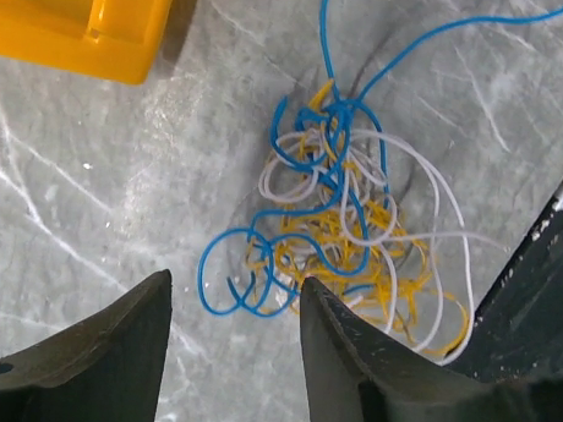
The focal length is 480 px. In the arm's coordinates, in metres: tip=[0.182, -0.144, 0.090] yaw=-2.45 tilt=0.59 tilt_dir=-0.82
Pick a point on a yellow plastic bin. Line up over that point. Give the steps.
Yellow plastic bin: pixel (69, 0)
Going straight down, the gripper lands at: (250, 215)
Error right in the image ≈ -0.077 m
Error up in the image ≈ 0.094 m
Image right, in the arm's axes = (cos(yaw), sin(yaw)) = (cos(-2.45), sin(-2.45)) = (-0.770, -0.638)
Image up, in the arm's axes = (-sin(yaw), cos(yaw)) = (0.638, -0.770)
Move = error right × image right + error up × image up = -0.077 × (-0.770, -0.638) + 0.094 × (0.638, -0.770) = (0.119, -0.023) m
Goal = tip + move = (0.182, -0.144) + (0.119, -0.023) = (0.301, -0.167) m
Length of the move = √(0.119² + (-0.023)²) = 0.121 m
Lined up before moving (within 0.02 m)? 0.121 ≥ 0.02, so no
